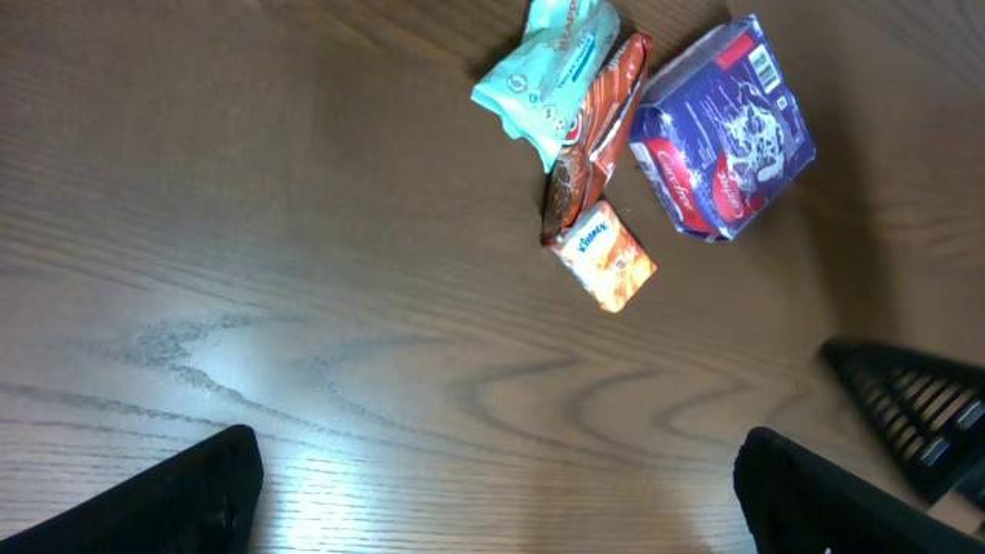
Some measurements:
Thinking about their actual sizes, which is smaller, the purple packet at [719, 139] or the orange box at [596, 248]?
The orange box
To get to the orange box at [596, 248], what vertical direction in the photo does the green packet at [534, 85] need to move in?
Down
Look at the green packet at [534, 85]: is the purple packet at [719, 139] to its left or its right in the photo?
Right
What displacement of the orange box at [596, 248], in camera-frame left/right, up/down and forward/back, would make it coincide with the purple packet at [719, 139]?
Right: 8.9 cm, then up: 8.0 cm, then back: 0.7 cm
